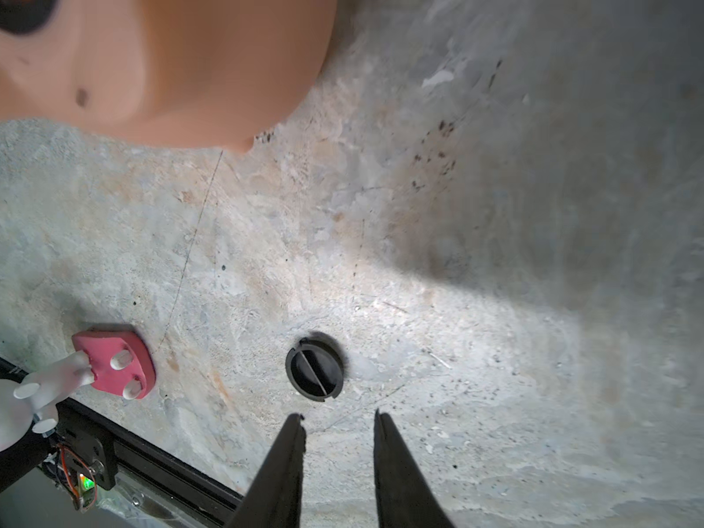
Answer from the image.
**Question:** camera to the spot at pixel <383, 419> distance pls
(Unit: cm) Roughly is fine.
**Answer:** 9 cm

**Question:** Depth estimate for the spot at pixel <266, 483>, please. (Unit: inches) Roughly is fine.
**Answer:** 3 in

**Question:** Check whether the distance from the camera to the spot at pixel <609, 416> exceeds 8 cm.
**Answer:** Yes

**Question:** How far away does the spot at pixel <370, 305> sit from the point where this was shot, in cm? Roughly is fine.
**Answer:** 15 cm

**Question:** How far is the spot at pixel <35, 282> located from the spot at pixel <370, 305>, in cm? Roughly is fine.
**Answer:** 29 cm

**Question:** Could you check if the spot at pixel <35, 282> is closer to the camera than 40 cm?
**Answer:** Yes

